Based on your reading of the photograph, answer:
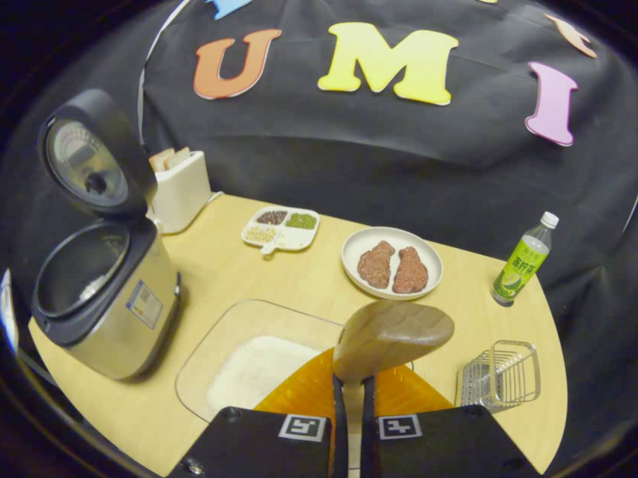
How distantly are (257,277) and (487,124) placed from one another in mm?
695

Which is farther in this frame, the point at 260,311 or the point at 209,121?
the point at 209,121

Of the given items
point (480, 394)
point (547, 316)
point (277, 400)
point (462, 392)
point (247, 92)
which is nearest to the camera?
point (277, 400)

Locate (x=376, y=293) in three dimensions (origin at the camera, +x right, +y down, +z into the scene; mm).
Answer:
(95, 103, 392)

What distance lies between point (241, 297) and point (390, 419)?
14.64 inches

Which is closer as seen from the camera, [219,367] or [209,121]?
[219,367]

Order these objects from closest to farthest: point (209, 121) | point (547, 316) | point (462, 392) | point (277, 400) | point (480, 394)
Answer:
point (277, 400) < point (480, 394) < point (462, 392) < point (547, 316) < point (209, 121)

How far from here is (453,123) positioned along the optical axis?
50.1 cm

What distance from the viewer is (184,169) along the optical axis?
491 millimetres

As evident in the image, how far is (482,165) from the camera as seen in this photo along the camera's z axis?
1.721ft

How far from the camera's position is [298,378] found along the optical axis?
0.324 feet

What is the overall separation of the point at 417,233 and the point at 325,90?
55.2 centimetres

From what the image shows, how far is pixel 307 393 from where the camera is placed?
0.09 m

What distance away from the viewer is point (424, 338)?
6.6cm

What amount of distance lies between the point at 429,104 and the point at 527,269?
20.07 inches

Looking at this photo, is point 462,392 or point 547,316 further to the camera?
point 547,316

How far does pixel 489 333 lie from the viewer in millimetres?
315

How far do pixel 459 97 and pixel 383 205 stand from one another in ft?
1.41

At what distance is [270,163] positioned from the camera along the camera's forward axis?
28.17 inches

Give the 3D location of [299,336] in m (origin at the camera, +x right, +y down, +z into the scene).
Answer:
(-0.031, 0.156, 0.321)

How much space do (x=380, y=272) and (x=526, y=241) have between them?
28.3 centimetres

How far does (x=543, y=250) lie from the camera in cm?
28.4

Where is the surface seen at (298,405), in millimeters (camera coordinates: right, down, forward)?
(-11, 74, 75)
